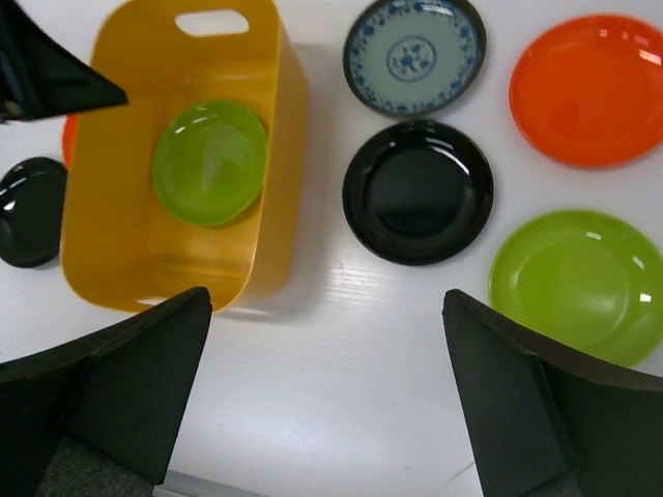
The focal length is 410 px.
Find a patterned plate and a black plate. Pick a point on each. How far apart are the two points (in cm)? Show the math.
Patterned plate: pixel (412, 54), depth ≈ 44.4 cm
Black plate: pixel (418, 186), depth ≈ 42.1 cm
Offset across the image ≈ 14.9 cm
Depth offset = 44.4 - 42.1 = 2.3 cm
Straight-line distance = √(offset across the image² + depth offset²) = √(14.9² + 2.3²) = 15.1 cm
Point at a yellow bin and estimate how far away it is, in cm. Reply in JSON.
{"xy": [130, 254], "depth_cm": 45.8}
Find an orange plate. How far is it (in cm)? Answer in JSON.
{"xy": [585, 92], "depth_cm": 39.3}
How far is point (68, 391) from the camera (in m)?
0.073
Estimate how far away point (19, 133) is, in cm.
57.5
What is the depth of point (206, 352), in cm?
46.2
